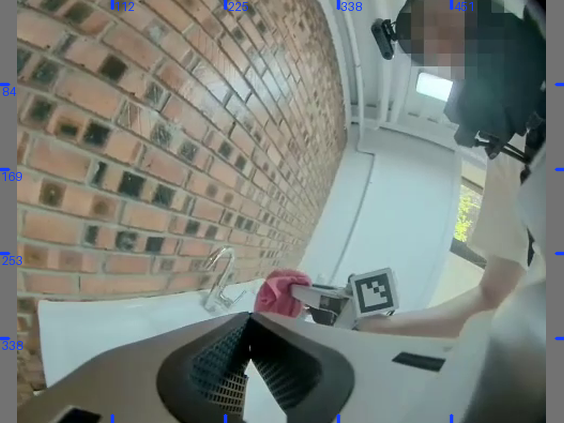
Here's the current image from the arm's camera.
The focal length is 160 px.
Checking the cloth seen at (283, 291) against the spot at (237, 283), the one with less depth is the cloth seen at (283, 291).
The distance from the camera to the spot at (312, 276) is 1.67 m.
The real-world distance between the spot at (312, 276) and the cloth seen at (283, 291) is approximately 1.51 m.
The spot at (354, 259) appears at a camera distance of 1.59 m.
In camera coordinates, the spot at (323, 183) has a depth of 1.50 m.
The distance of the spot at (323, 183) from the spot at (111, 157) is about 1.48 m.
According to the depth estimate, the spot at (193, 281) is 0.46 m from the camera.
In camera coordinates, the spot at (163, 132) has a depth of 0.27 m.
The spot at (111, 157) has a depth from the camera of 0.19 m.
